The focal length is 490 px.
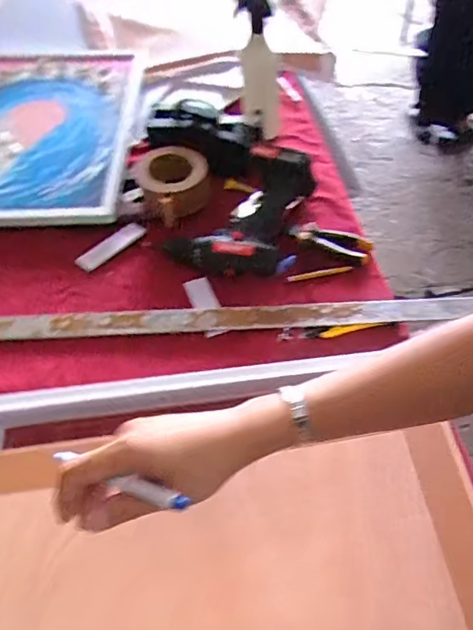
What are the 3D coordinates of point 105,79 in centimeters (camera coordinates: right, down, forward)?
(-24.3, -44.7, 108.3)

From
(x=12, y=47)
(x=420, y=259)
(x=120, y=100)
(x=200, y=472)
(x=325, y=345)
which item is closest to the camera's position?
(x=200, y=472)

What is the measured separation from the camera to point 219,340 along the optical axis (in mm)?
703

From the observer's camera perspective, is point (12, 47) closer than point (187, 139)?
No

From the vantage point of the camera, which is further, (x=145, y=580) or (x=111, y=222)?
(x=111, y=222)

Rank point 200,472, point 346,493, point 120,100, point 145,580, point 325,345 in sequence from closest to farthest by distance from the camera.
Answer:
point 200,472 → point 145,580 → point 346,493 → point 325,345 → point 120,100

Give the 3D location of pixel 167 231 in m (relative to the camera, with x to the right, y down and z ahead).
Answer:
(-0.100, -0.122, 0.807)

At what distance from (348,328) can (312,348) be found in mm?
61

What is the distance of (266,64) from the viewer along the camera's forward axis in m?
1.039

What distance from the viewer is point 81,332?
0.717 m

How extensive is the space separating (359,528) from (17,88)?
1.026 m

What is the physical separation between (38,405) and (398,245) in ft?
5.168

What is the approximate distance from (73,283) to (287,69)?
64.9 centimetres

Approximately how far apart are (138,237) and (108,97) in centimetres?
35.3

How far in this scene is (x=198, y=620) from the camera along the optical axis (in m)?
0.444

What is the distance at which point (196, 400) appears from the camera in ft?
2.059

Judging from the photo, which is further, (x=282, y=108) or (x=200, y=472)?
(x=282, y=108)

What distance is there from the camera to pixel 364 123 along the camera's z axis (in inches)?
90.42

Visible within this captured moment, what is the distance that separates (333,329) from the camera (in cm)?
69.5

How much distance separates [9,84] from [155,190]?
46.7 cm

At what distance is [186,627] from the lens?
1.448 feet

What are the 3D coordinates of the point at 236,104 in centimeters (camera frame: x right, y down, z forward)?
(1.2, -42.7, 109.5)

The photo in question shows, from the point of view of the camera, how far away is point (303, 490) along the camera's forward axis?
52.4 cm
